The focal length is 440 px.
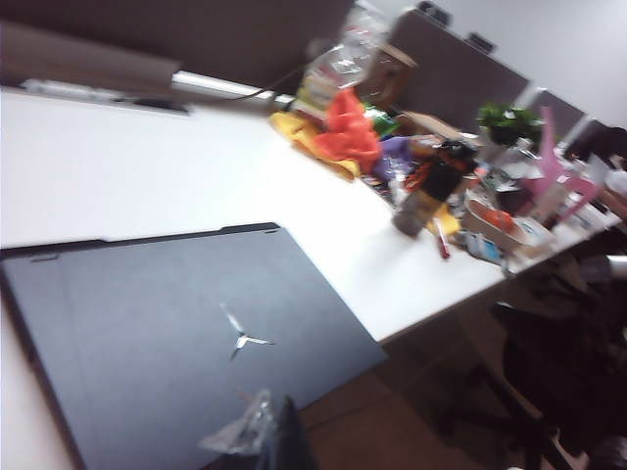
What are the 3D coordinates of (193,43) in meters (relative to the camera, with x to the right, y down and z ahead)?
(-0.255, -0.384, 0.889)

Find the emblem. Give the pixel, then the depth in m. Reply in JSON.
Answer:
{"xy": [241, 338], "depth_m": 0.474}

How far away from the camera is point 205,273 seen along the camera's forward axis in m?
0.52

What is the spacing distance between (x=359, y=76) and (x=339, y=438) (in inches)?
42.12

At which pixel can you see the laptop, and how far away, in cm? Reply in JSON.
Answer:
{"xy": [148, 334], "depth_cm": 42.1}

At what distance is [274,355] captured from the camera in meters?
0.48

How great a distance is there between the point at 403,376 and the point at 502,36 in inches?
100.21

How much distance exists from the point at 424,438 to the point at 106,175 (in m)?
1.42

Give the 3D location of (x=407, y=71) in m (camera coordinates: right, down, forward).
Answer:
(0.216, -0.417, 1.130)

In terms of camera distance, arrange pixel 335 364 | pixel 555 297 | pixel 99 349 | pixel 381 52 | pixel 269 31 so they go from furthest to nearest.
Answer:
pixel 555 297
pixel 381 52
pixel 269 31
pixel 335 364
pixel 99 349

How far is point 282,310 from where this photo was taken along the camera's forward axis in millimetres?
538

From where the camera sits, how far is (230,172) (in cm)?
76.4

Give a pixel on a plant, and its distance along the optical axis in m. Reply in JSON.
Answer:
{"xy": [507, 122], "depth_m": 1.445}

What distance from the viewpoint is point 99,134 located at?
2.154ft

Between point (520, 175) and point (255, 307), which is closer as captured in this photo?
point (255, 307)

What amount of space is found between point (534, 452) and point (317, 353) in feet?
4.85

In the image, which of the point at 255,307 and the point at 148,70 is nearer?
the point at 255,307

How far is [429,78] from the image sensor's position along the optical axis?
136.8 centimetres

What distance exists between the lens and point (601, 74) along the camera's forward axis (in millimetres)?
3022

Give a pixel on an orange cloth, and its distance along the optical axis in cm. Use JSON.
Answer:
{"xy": [342, 133], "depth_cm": 103.2}

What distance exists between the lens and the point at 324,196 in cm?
88.2
